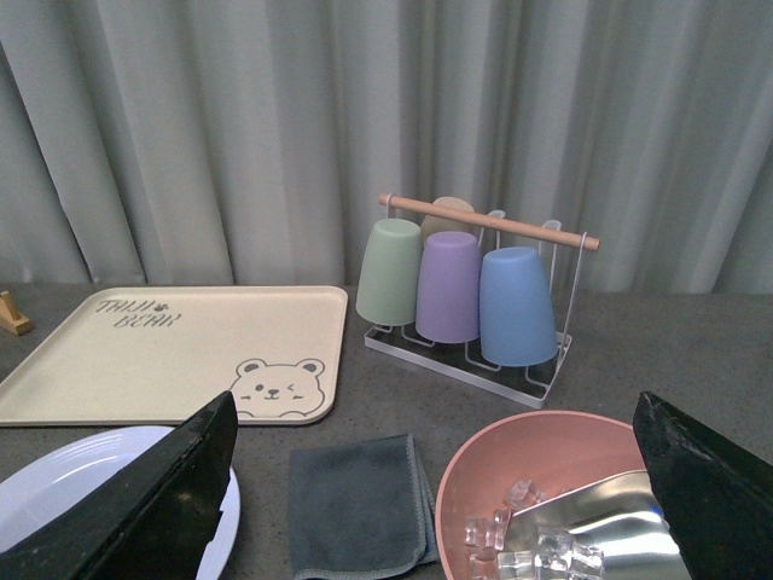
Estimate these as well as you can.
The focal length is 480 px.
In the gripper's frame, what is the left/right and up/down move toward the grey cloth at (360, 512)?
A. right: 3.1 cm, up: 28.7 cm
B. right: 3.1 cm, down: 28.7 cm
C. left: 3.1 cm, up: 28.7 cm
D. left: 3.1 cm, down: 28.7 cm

D

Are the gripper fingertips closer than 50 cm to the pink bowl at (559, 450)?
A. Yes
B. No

A

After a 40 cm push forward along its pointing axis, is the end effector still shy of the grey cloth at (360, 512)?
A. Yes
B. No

B

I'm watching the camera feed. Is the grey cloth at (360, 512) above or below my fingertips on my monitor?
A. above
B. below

B

